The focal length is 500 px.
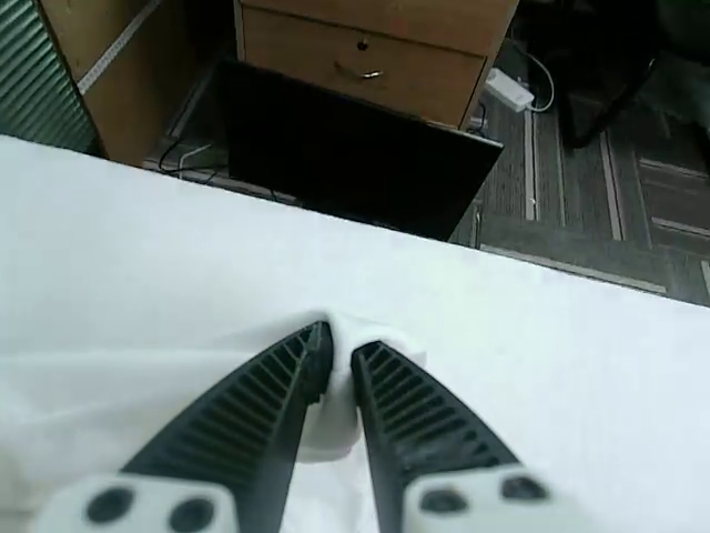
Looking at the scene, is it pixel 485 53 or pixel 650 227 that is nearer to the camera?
pixel 485 53

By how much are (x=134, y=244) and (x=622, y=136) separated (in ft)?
5.772

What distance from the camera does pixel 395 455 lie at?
0.089 m

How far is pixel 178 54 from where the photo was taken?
1350 millimetres

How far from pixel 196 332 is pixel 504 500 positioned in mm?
225

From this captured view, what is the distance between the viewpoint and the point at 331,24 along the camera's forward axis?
1.002 meters

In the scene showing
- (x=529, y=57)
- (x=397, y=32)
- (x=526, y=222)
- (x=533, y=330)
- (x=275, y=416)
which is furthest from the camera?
(x=529, y=57)

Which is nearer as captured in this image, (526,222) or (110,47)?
(110,47)

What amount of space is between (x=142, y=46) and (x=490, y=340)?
121.8cm

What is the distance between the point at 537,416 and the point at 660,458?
67mm

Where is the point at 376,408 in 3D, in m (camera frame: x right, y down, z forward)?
(0.002, 0.029, 0.104)

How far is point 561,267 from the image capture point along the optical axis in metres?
1.339

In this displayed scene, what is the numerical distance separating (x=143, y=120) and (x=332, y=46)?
549 mm

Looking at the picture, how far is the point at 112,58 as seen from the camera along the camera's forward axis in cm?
109.2

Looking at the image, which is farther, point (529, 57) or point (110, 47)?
point (529, 57)

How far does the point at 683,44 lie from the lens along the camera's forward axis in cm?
126.4

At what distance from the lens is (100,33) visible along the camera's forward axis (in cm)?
103.1

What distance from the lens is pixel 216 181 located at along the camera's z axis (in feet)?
4.279

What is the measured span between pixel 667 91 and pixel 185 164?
5.621 ft

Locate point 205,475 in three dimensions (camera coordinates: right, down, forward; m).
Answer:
(-0.026, 0.034, 0.082)

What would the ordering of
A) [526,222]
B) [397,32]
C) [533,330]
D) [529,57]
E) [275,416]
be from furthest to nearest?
[529,57]
[526,222]
[397,32]
[533,330]
[275,416]

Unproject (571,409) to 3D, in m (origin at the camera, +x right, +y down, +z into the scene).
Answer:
(0.112, 0.077, 0.273)

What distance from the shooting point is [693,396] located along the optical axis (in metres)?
0.286
